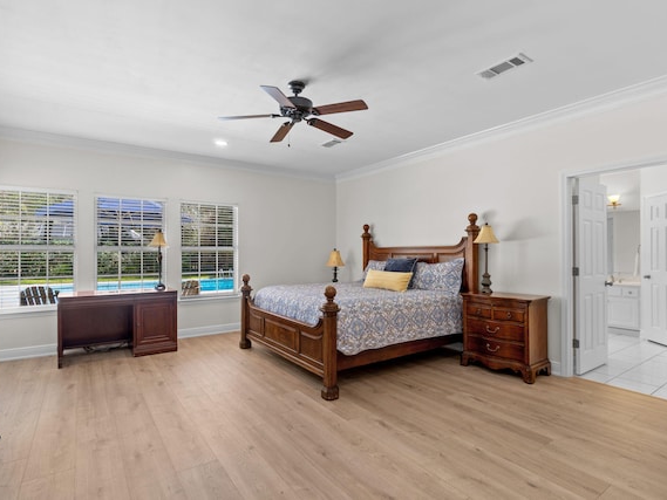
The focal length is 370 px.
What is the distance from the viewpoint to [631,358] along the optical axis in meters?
4.53

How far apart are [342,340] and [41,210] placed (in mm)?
4114

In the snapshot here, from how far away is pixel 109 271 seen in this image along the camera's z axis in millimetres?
4939

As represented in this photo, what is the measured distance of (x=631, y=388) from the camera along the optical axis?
11.7 feet

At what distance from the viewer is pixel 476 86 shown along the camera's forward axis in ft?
10.8

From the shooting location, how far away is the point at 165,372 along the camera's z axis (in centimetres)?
390

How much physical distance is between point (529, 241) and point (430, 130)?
1706mm

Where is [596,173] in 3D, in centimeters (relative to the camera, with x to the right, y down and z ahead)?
(257, -75, 370)

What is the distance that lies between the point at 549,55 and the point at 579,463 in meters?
2.78

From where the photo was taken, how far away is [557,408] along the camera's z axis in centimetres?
309

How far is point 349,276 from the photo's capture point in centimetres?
680

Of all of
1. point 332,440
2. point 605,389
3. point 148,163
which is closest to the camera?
point 332,440

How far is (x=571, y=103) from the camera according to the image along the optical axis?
3675 mm

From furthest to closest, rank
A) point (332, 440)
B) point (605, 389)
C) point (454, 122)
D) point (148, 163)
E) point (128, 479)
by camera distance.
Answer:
point (148, 163) → point (454, 122) → point (605, 389) → point (332, 440) → point (128, 479)

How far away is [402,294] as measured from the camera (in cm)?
423

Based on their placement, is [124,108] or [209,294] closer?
[124,108]

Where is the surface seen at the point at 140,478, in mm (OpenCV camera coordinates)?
(-1106, 1306, 2074)

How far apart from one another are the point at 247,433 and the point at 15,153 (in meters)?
4.40

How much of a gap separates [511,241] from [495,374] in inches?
59.6

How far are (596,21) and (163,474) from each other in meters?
3.82

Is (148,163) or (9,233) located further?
(148,163)

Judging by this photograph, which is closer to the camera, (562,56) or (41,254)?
(562,56)

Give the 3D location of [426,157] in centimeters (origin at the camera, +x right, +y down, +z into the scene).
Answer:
(133, -133, 535)
